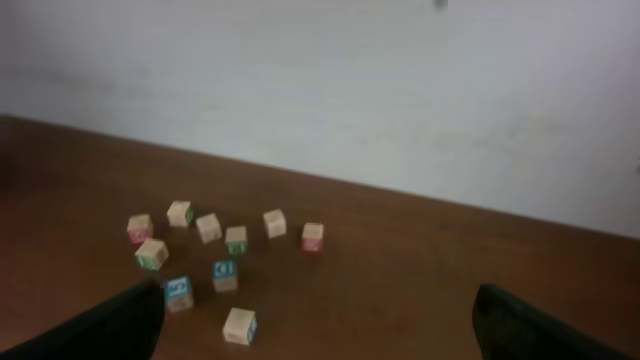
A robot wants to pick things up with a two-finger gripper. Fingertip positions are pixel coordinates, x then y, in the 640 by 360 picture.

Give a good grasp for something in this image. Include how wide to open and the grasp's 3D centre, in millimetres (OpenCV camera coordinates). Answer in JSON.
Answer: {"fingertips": [[259, 232], [288, 223]], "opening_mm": 51, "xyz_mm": [-72, 83, 548]}

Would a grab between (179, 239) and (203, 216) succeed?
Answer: No

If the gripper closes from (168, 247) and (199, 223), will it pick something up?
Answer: No

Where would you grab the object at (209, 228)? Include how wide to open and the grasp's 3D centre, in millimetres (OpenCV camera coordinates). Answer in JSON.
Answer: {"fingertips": [[194, 237], [225, 227]], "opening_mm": 52, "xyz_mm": [-177, 88, 536]}

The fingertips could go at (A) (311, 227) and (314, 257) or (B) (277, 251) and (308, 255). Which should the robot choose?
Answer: A

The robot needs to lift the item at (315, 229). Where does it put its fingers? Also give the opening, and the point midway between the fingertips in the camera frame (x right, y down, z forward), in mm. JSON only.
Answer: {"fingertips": [[297, 240], [328, 242]], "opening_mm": 50, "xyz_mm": [-7, 102, 527]}

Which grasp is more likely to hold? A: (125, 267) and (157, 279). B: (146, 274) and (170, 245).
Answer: B

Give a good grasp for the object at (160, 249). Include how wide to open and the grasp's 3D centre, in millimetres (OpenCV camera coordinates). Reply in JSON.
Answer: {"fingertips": [[129, 270], [179, 250]], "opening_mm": 71, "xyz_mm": [-245, 123, 488]}

